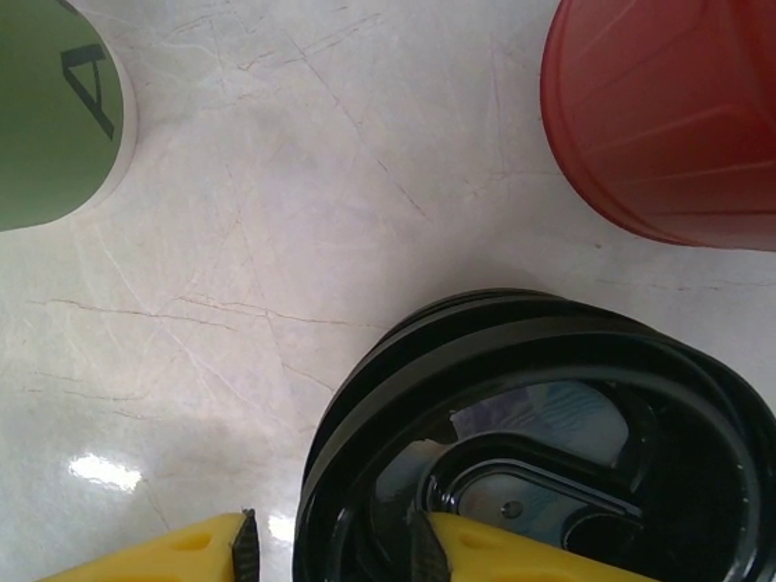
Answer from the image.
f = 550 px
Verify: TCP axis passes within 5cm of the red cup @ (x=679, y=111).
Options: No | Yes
No
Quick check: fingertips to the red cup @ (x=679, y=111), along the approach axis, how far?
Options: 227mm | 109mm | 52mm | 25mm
25mm
